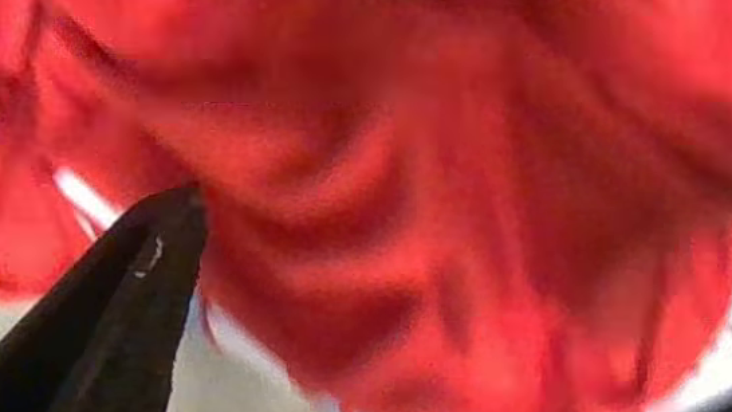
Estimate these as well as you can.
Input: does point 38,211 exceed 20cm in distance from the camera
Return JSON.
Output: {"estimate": true}
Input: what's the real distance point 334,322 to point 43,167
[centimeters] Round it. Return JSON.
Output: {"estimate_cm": 10}
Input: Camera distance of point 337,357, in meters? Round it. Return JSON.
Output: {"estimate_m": 0.21}
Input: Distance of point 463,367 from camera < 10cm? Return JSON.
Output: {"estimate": false}
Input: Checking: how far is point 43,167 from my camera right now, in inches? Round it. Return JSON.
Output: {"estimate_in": 10}
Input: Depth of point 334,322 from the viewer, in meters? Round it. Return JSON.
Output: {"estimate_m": 0.21}
